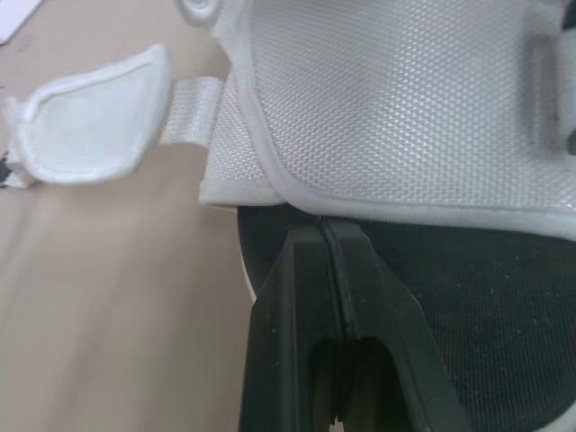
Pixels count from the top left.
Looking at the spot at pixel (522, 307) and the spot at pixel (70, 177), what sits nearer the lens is the spot at pixel (522, 307).
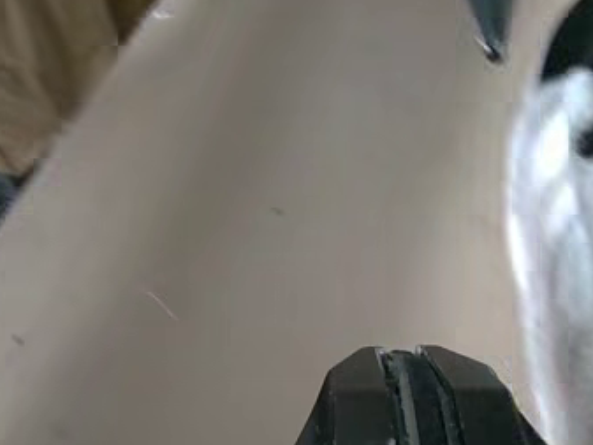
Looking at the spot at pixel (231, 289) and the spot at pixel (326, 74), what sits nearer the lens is the spot at pixel (231, 289).
